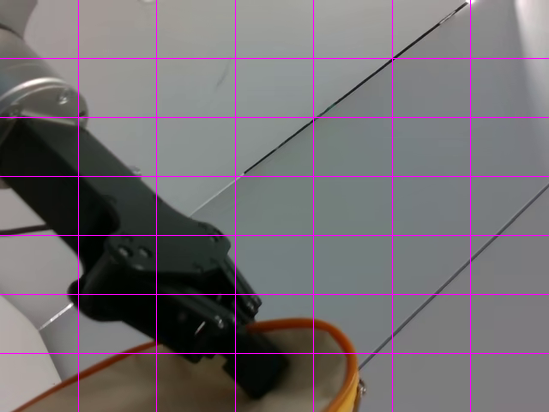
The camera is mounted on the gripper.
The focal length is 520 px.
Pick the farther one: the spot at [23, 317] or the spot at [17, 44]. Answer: the spot at [23, 317]
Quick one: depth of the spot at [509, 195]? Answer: 67.2 cm
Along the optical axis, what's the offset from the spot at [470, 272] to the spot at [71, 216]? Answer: -40.8 cm
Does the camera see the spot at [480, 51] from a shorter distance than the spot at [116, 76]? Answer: no
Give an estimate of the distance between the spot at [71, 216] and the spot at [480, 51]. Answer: 83.6 cm
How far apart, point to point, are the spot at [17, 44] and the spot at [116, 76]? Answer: 48.4 cm
